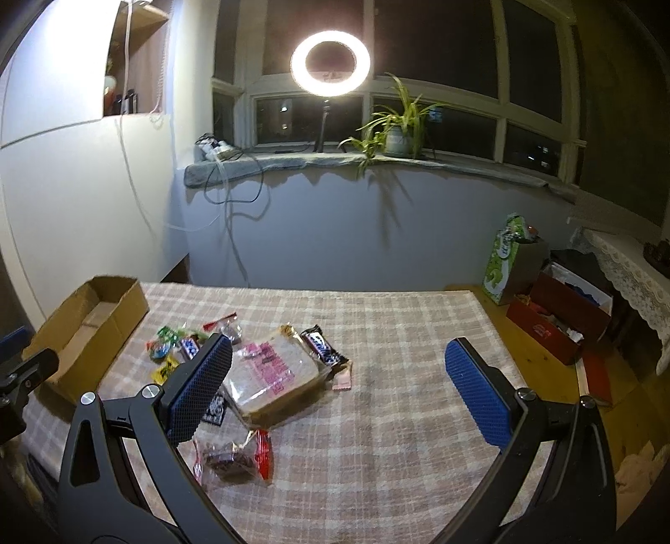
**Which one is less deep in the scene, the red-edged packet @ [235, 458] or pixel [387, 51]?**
The red-edged packet @ [235, 458].

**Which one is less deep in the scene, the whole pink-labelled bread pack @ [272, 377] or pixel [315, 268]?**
The whole pink-labelled bread pack @ [272, 377].

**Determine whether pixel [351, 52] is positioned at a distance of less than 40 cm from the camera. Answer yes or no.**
No.

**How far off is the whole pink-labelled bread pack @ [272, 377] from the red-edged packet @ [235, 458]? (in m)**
0.098 m.

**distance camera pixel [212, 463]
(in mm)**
166 mm.

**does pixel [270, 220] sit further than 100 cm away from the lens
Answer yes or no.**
No.

